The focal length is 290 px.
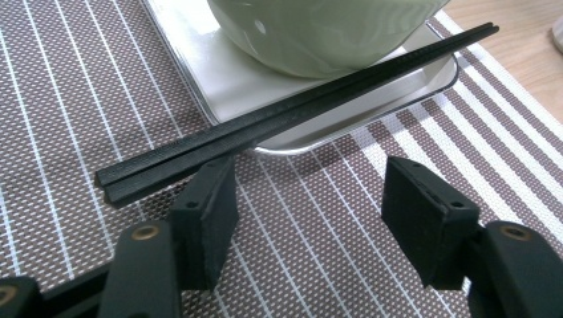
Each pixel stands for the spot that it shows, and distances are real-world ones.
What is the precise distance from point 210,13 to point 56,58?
0.080 m

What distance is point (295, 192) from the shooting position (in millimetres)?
125

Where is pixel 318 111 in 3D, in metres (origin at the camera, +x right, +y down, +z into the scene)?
(0.014, -0.018, 0.108)

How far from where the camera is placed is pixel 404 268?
0.394ft

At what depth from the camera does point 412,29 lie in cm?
11.0

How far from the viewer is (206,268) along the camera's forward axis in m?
0.068

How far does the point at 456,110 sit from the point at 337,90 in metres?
0.097

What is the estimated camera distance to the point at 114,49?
0.140 metres

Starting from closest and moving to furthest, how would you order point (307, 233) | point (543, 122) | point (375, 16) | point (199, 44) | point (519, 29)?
point (375, 16) < point (307, 233) < point (199, 44) < point (543, 122) < point (519, 29)

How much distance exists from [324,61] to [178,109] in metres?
0.069

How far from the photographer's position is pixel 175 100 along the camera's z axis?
0.134 meters

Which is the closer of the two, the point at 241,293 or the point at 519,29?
the point at 241,293

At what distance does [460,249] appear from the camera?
7.1 cm

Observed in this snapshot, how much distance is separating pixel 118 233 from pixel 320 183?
8.2cm

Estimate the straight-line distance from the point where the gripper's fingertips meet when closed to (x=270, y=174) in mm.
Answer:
20

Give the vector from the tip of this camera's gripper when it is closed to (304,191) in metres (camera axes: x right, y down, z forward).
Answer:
(0.000, 0.007, 0.013)

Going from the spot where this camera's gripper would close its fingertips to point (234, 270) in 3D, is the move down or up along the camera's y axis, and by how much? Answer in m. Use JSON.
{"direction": "down", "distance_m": 0.034}

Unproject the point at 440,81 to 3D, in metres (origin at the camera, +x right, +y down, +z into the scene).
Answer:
(0.101, -0.050, 0.182)

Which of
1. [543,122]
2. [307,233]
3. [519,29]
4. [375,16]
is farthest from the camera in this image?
[519,29]

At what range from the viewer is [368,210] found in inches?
5.09

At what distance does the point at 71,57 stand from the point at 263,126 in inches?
4.11

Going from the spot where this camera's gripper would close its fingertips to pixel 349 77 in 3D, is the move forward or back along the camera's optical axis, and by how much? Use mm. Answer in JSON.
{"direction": "forward", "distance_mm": 21}

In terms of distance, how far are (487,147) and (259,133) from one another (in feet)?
0.476

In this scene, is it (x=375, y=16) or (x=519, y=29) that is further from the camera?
(x=519, y=29)

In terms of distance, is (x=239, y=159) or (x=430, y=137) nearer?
(x=239, y=159)

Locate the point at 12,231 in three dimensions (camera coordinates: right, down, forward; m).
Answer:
(-0.090, 0.024, 0.096)

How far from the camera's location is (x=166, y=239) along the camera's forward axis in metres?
0.063
